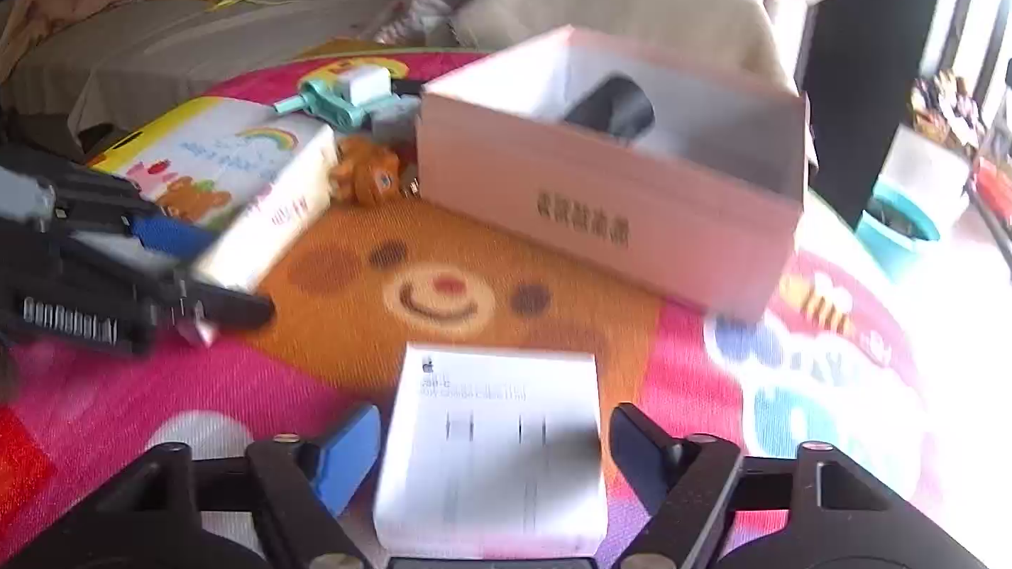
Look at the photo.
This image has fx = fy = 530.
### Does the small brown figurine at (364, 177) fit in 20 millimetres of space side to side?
no

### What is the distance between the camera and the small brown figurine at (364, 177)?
Roughly 28.6 centimetres from the viewpoint.

